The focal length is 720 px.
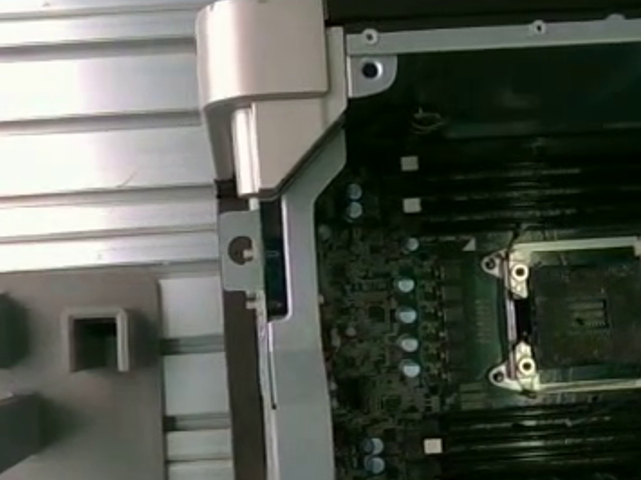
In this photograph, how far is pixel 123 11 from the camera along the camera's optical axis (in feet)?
1.252

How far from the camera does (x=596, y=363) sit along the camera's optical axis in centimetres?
36.4

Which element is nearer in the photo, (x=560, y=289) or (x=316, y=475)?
(x=316, y=475)

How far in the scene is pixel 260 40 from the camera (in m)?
0.210

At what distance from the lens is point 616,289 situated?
0.369m

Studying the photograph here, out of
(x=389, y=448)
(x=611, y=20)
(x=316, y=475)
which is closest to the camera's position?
(x=316, y=475)

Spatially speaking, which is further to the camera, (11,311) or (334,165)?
(11,311)

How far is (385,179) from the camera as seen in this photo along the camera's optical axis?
14.14 inches

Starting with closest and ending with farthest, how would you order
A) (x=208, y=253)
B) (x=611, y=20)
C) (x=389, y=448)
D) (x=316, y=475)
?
(x=316, y=475)
(x=611, y=20)
(x=389, y=448)
(x=208, y=253)

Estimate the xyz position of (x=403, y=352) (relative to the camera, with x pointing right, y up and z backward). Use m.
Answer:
(0.040, -0.056, -0.355)

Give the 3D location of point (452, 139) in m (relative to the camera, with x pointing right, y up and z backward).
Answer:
(0.065, 0.049, -0.370)

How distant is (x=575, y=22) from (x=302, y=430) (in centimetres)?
14.3

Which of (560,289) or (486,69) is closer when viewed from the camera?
(486,69)

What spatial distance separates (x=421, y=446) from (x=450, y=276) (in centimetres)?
8.4

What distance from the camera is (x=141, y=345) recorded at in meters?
0.358

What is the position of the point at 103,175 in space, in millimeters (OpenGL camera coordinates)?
(-113, 34, -370)

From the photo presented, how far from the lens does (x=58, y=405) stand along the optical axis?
1.147 feet

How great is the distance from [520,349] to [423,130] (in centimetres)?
11.8

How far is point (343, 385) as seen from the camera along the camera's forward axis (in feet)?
1.147

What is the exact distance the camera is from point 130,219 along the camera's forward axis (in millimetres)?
369

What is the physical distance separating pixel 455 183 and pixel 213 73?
0.182 meters

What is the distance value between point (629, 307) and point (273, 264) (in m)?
0.224
